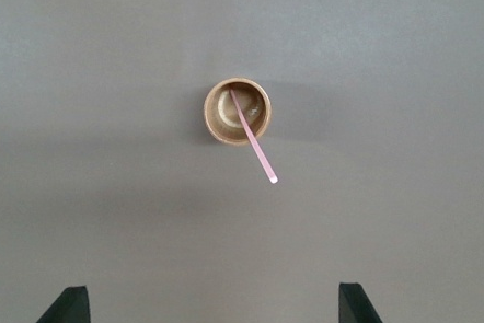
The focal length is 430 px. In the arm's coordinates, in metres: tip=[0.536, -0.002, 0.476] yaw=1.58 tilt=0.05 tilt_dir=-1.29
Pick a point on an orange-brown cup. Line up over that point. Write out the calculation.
Orange-brown cup: pixel (221, 116)
Where the gripper would land: (246, 143)
Offset right in the picture ≈ -0.036 m
Offset up in the picture ≈ 0.033 m
Picture right, in the arm's axes = (cos(yaw), sin(yaw)) = (cos(1.58), sin(1.58)) = (-0.009, 1.000)
Picture up, in the arm's axes = (-sin(yaw), cos(yaw)) = (-1.000, -0.009)
Move = offset right × picture right + offset up × picture up = -0.036 × (-0.009, 1.000) + 0.033 × (-1.000, -0.009) = (-0.033, -0.036) m
Goal = tip + move = (0.536, -0.002) + (-0.033, -0.036) = (0.503, -0.038) m
Distance to move = √((-0.033)² + (-0.036)²) = 0.049 m
Lined up to begin with (within 0.02 m)? 0.049 ≥ 0.02, so no
